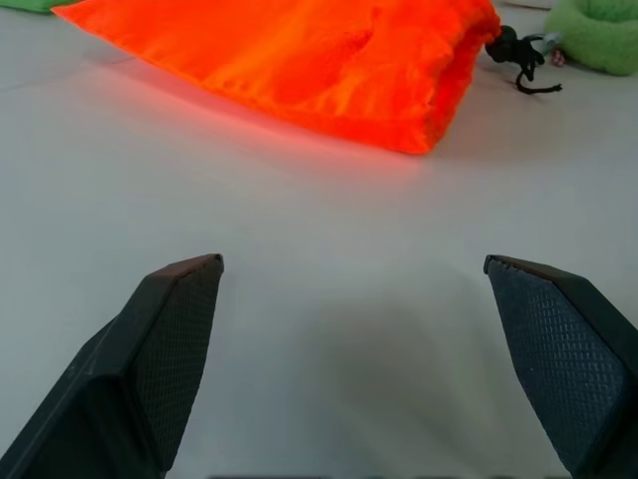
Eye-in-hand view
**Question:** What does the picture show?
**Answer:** A bright orange fabric bag lies on a pale surface beyond two black gripper fingers, with fuzzy green items partly visible at the top edge.

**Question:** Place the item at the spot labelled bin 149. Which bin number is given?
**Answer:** The bin number given is 149.

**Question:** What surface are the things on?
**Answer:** They are on a smooth, pale grey or white surface.

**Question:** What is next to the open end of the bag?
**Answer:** A black cord with a toggle is next to the bag's open end.

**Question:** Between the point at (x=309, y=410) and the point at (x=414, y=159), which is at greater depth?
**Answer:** the point at (x=414, y=159)

